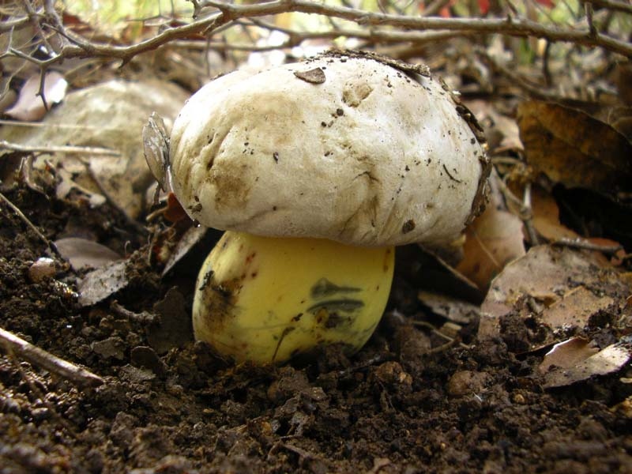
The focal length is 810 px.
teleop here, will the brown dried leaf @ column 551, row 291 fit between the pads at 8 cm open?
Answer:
Yes
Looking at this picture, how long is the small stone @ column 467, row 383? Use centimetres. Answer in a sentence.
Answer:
Along its longest axis, the small stone @ column 467, row 383 measures 1.2 cm.
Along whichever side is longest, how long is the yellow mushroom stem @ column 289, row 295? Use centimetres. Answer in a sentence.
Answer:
The estimate for the length of the yellow mushroom stem @ column 289, row 295 is 6.1 cm.
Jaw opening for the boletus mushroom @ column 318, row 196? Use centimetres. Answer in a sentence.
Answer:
For the boletus mushroom @ column 318, row 196, the width is 9.9 cm.
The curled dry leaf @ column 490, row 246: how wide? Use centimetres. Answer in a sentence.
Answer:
The width of the curled dry leaf @ column 490, row 246 is 2.1 cm.
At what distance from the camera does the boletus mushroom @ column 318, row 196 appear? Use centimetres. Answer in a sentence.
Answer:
The distance between the camera and the boletus mushroom @ column 318, row 196 comes out to 21.8 cm.
